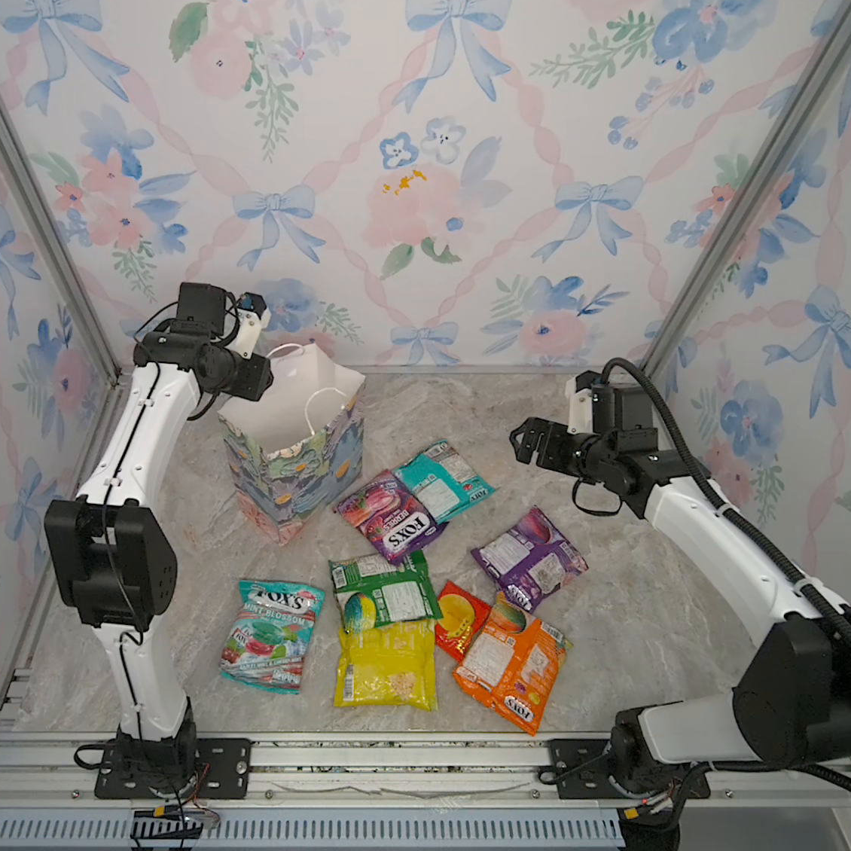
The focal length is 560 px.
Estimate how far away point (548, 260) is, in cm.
107.0
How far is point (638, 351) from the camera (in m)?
1.249
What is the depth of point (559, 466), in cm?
77.8
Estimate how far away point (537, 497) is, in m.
1.035
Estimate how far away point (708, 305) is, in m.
1.086
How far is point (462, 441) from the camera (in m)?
1.113
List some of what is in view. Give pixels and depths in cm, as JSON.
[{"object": "teal red Fox's candy bag", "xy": [274, 629], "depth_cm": 84.5}, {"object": "green lime candy bag", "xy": [372, 591], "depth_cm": 87.9}, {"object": "pink berry candy bag", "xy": [384, 512], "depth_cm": 97.7}, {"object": "teal mint candy bag", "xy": [443, 479], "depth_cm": 102.4}]
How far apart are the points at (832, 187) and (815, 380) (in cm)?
27.7
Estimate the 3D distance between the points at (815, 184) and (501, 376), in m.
0.588
